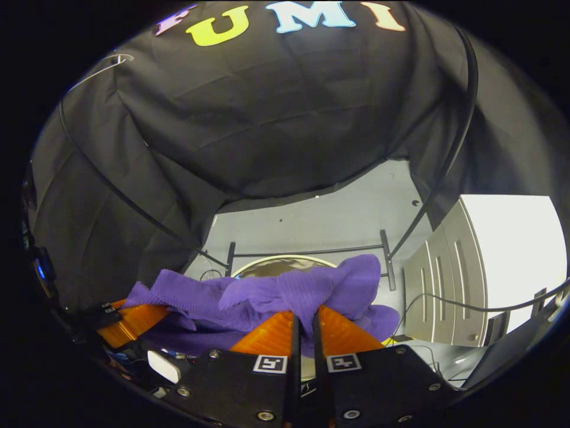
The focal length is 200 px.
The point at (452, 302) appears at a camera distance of 256 millimeters.
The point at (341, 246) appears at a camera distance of 976 millimeters.
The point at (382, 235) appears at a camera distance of 935 millimeters.
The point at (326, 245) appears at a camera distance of 998 millimeters.
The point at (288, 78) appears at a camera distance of 660 millimeters.
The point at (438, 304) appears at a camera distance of 326 millimeters.
